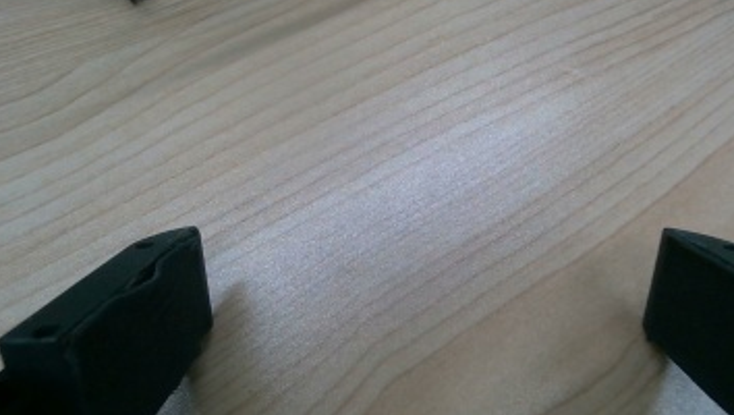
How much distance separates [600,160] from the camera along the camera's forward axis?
0.116 meters

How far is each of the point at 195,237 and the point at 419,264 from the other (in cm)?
4.9

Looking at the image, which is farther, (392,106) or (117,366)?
(392,106)

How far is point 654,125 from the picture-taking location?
0.121m

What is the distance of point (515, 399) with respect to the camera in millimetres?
90

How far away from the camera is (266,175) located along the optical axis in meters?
0.117

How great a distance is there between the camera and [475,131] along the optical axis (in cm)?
12.1

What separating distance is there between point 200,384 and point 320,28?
0.106 m

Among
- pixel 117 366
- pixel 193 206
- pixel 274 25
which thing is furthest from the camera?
pixel 274 25

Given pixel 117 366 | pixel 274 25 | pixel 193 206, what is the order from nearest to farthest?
pixel 117 366
pixel 193 206
pixel 274 25

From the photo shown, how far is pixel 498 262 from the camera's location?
0.104 m

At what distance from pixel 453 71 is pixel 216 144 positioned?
0.070m

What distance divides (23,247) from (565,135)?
139mm

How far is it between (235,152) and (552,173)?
8.3 centimetres

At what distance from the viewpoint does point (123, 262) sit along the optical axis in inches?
2.89

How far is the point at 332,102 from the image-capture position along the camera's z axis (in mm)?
127

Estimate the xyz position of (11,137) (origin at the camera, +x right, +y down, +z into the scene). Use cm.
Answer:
(-9.6, -1.9, 12.4)

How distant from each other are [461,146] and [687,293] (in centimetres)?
6.2

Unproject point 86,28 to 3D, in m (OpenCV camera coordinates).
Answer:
(-0.087, -0.056, 0.143)

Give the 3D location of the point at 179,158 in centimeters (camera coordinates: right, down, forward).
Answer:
(-4.9, -1.3, 12.0)

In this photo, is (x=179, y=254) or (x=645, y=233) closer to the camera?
(x=179, y=254)

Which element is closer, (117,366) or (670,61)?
(117,366)

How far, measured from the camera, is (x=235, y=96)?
129 mm
